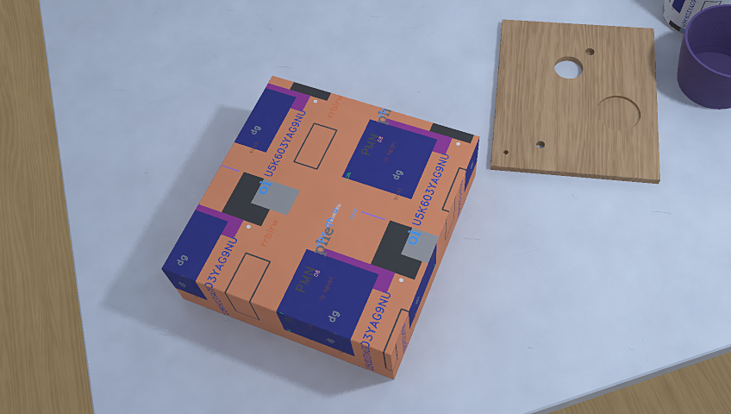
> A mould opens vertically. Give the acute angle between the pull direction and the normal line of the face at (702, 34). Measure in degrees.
80°
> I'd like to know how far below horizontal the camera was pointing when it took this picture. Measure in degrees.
61°
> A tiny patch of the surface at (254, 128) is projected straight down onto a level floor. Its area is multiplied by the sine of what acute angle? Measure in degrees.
90°
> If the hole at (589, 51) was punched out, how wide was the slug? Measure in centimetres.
1.0cm
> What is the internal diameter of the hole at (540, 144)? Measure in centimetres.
0.9cm
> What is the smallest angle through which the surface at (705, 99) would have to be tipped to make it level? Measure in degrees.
78°
